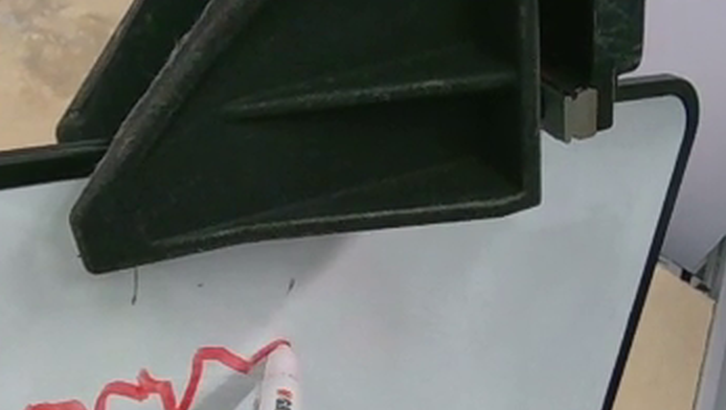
Q: Straight-line distance, the spot at pixel (628, 122) to the spot at pixel (34, 86), in mm?
A: 336
Q: is the spot at pixel (103, 241) further away than 90 millimetres from cam
True or false?
A: True.
Q: What's the spatial distance between the spot at pixel (281, 157) and the spot at pixel (57, 291), in mm?
A: 53
